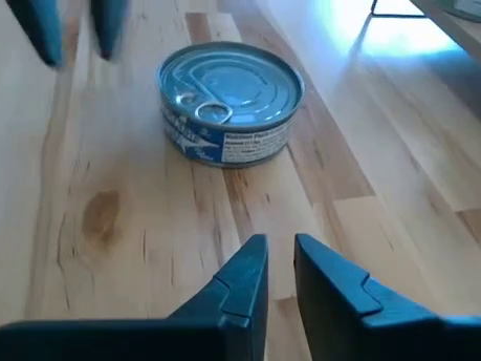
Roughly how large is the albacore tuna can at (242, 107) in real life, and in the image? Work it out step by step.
Actual size ≈ 7.2 cm
Edges: (160, 92), (291, 116)
Size in pixels = √((291 − 160)² + (116 − 92)²) = 133 px
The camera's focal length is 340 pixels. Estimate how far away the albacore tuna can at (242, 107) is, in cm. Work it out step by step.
Depth = focal length × actual size ÷ size in pixels = 340 × 7.2 ÷ 133 = 18.4 cm
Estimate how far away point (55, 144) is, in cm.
19.5
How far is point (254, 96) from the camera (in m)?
0.191
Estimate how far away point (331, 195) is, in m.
0.199
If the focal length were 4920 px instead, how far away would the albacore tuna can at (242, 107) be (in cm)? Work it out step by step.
Depth = focal length × actual size ÷ size in pixels = 4920 × 7.2 ÷ 133 = 266.3 cm
